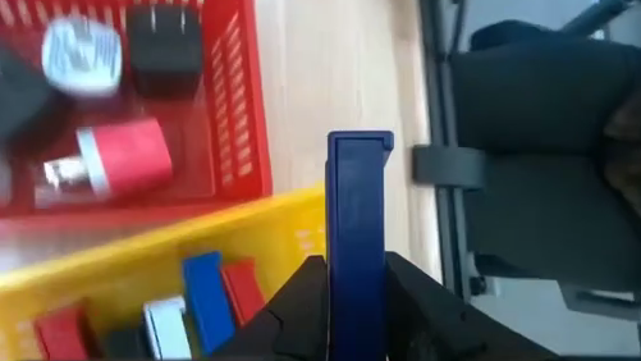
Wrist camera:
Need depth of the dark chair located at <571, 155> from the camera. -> Approximately 27.3 inches.
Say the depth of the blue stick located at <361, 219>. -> Approximately 3.9 inches.
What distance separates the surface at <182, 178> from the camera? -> Approximately 8.5 inches.
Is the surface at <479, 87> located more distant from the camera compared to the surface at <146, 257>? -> Yes.
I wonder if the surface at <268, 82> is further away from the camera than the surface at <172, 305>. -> Yes.
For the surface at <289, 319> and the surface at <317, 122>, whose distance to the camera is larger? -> The surface at <317, 122>.
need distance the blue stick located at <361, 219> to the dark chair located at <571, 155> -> Approximately 28.5 inches.
